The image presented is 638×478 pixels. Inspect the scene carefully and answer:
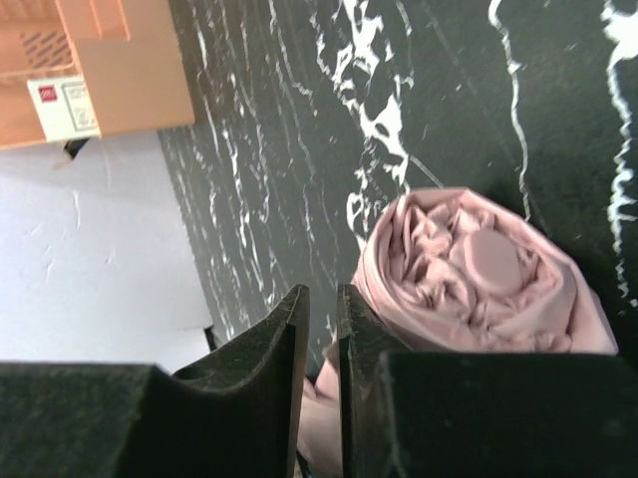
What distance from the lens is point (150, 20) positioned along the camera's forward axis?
1.337 ft

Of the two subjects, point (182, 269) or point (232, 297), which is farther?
point (182, 269)

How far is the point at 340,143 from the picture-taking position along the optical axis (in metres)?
0.203

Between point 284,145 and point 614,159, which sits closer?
point 614,159

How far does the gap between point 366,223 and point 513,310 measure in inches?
3.90

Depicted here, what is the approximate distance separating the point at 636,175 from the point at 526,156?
29mm

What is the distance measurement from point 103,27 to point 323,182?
11.95 inches

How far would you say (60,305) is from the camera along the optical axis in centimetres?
69.7

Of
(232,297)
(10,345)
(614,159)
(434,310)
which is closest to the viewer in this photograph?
(614,159)

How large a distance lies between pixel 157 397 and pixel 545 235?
112 mm

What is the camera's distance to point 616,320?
104 millimetres

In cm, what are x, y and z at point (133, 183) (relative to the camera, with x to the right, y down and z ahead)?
(-30.3, -9.1, 72.6)

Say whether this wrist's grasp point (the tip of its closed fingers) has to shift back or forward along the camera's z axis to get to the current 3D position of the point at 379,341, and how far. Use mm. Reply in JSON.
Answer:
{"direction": "back", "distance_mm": 57}

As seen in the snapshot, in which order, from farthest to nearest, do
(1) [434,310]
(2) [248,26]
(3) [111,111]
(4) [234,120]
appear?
(3) [111,111], (4) [234,120], (2) [248,26], (1) [434,310]

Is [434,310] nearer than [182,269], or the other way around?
[434,310]

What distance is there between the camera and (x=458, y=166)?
13.9cm

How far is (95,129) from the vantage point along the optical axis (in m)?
0.420

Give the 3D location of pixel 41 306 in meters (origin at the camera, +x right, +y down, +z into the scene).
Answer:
(-0.428, 0.104, 0.687)

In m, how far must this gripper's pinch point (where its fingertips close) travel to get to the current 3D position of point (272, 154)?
0.157

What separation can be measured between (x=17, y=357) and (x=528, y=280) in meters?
0.784

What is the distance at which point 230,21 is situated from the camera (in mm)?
285

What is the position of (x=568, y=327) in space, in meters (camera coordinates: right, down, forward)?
(0.064, 0.023, 0.106)

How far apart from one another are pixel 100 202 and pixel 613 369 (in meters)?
0.775

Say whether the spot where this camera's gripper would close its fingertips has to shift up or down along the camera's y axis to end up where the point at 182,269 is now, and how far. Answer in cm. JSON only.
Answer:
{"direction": "down", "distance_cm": 3.4}

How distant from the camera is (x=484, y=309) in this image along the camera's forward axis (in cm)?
11.3

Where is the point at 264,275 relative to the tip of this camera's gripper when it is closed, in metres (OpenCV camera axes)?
(-0.048, 0.013, 0.231)

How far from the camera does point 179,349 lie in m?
0.780
